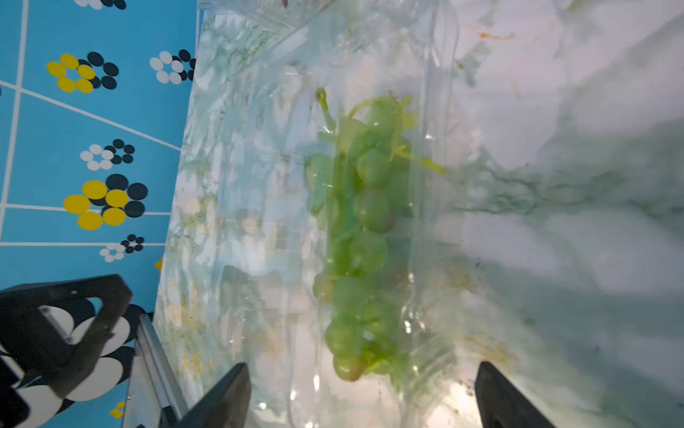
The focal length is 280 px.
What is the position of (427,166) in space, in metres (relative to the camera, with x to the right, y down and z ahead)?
(0.048, -0.025, 0.153)

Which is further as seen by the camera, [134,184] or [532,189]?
[134,184]

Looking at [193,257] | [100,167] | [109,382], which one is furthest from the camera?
[109,382]

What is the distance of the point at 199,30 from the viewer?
0.495m

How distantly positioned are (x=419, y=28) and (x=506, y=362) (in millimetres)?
172

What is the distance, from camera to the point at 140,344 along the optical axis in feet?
1.661

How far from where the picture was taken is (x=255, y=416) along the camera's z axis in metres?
0.243

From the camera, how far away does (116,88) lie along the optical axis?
0.446 m

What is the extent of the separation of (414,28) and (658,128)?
4.99 inches

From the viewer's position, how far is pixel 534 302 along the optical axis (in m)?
0.113

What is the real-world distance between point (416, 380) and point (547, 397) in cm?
5.9

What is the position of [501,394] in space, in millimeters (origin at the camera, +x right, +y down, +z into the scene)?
(44, 46, 73)

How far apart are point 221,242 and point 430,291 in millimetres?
252

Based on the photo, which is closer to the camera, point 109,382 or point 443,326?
point 443,326

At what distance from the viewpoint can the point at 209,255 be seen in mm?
338

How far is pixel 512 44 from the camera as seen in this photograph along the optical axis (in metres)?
0.129

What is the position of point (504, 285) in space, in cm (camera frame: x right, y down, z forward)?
(7.3, 3.0, 12.1)

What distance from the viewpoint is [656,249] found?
90 millimetres

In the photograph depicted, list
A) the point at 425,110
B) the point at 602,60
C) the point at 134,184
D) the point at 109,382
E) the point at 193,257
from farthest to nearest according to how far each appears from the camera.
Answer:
the point at 109,382 → the point at 134,184 → the point at 193,257 → the point at 425,110 → the point at 602,60

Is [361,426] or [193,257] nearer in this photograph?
[361,426]

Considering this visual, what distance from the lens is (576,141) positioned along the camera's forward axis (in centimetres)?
10.9

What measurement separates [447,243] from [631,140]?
7.8 centimetres

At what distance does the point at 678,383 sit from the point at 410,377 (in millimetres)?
101
